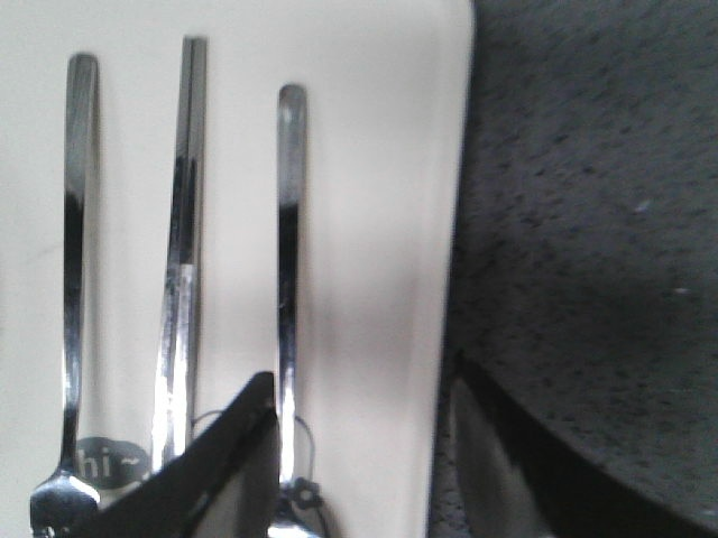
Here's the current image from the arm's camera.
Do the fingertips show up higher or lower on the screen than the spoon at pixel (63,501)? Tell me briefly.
In the image, the fingertips appear higher than the spoon at pixel (63,501).

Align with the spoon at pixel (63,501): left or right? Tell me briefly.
Left for the spoon at pixel (63,501).

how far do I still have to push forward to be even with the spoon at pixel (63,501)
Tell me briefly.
Roughly 4.4 cm.

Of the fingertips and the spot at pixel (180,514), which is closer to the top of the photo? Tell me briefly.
The fingertips are closer to the top edge than the spot at pixel (180,514).

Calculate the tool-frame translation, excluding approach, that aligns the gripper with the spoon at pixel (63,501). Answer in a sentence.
The gripper should go 9.9 cm to the left and 6.9 cm down.

